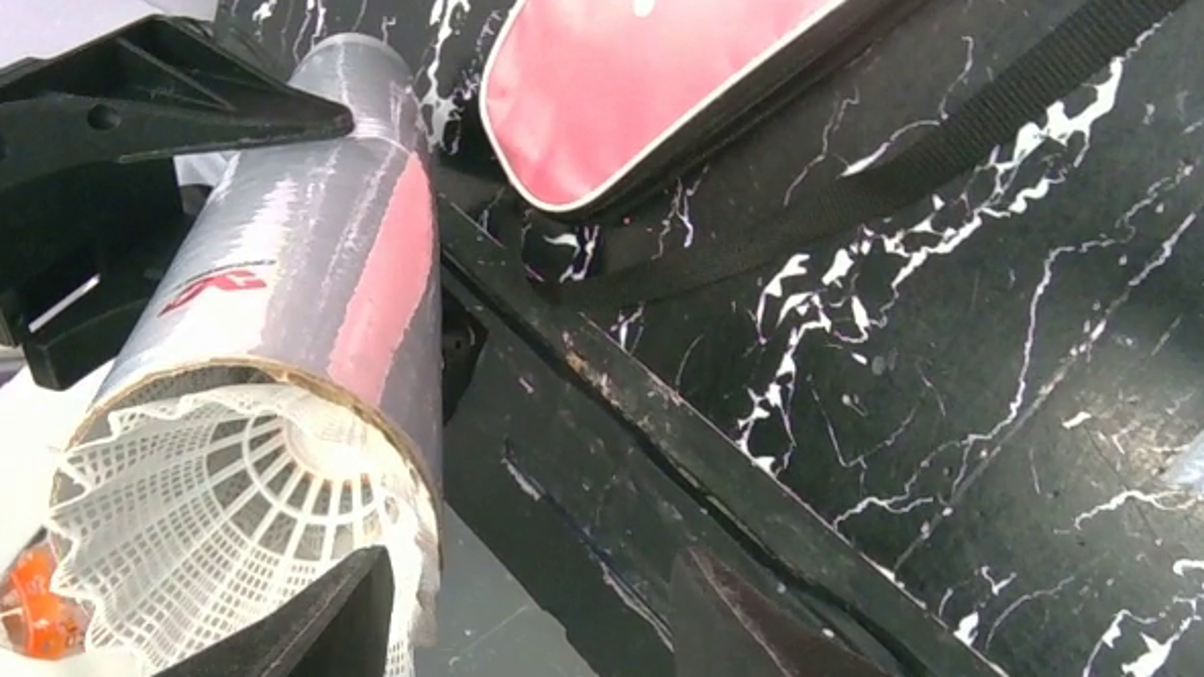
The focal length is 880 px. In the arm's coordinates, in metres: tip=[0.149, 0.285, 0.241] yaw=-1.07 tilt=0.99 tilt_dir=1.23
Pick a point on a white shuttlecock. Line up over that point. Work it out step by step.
White shuttlecock: pixel (241, 482)
Going straight down, the gripper lands at: (999, 421)
Offset right in the picture ≈ -0.047 m
Offset up in the picture ≈ 0.011 m (measured parallel to the ground, though from here the point appears below the landing spot)
Picture right, in the arm's axes = (cos(yaw), sin(yaw)) = (cos(-1.07), sin(-1.07)) = (0.480, -0.877)
Picture up, in the arm's axes = (-sin(yaw), cos(yaw)) = (0.877, 0.480)
Move = offset right * picture right + offset up * picture up = -0.047 * (0.480, -0.877) + 0.011 * (0.877, 0.480) = (-0.013, 0.046) m
Target = tip + move = (0.149, 0.285) + (-0.013, 0.046) = (0.136, 0.331) m
Length of the move = sqrt((-0.013)^2 + 0.046^2) = 0.048 m
Lined up before moving (within 0.02 m)? 0.048 >= 0.02, so no
